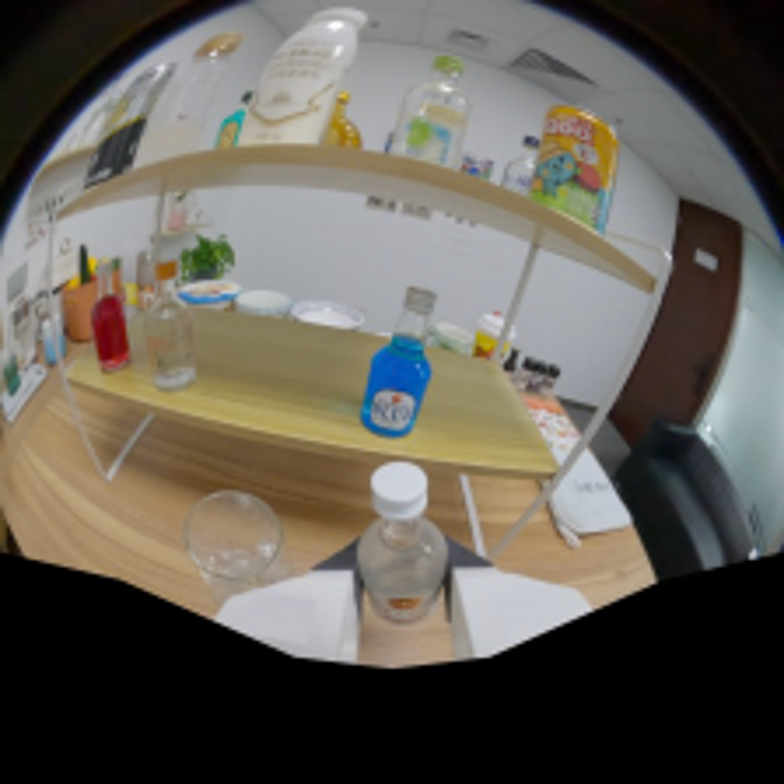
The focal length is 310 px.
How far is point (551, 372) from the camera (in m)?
0.68
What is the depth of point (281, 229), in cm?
167.2
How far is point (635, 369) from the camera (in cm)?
217.6
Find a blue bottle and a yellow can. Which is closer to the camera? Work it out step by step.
Blue bottle: at (397, 379), depth ≈ 18.7 cm
Yellow can: at (582, 197), depth ≈ 11.9 cm
Depths: 11.9 < 18.7
Closer to the camera: yellow can
